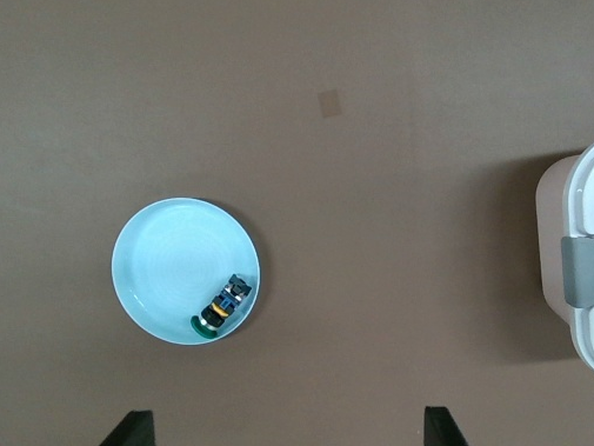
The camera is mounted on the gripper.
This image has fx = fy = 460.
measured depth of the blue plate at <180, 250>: 22.5 inches.
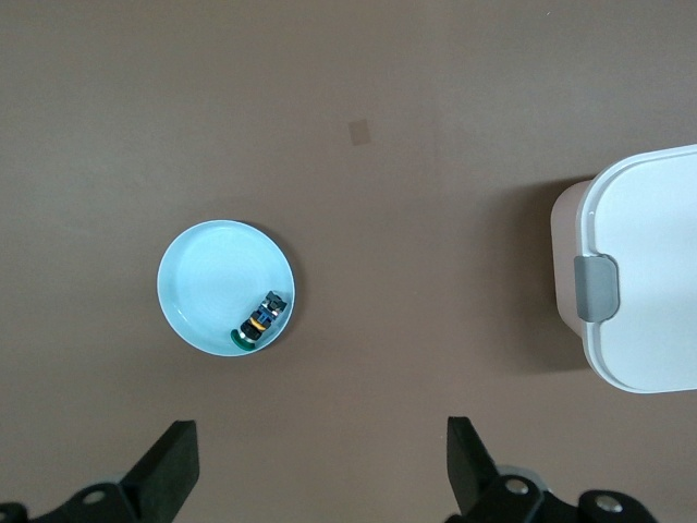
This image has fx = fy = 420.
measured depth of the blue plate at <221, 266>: 22.4 inches.
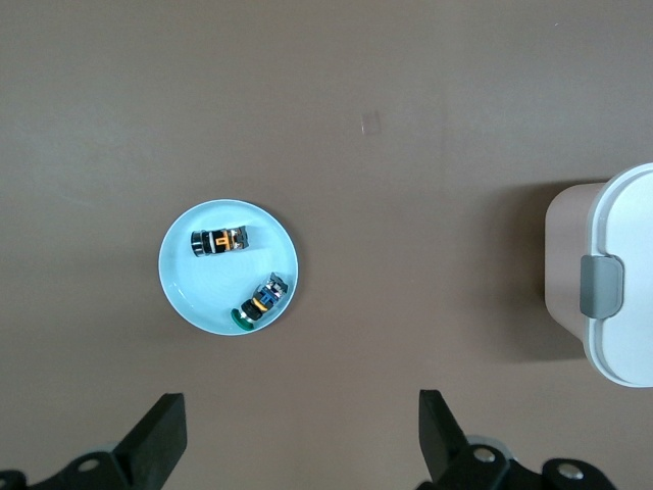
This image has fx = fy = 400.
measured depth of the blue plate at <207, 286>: 21.4 inches.
